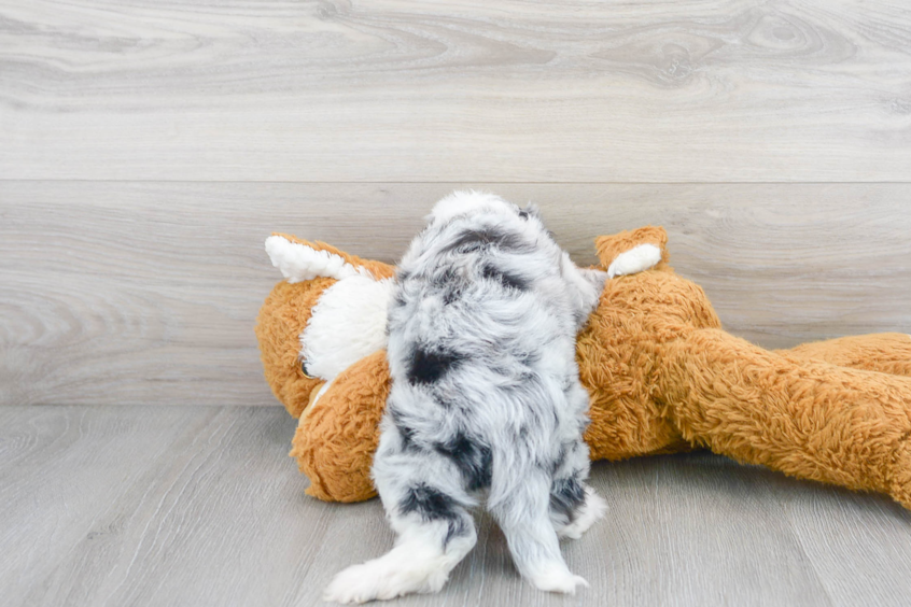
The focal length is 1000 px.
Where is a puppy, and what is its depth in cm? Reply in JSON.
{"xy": [480, 401], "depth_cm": 59.8}
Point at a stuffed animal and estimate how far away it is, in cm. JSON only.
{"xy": [649, 383], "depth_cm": 71.4}
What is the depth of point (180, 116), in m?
0.79
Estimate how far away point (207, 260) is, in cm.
82.4
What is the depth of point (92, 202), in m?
0.81
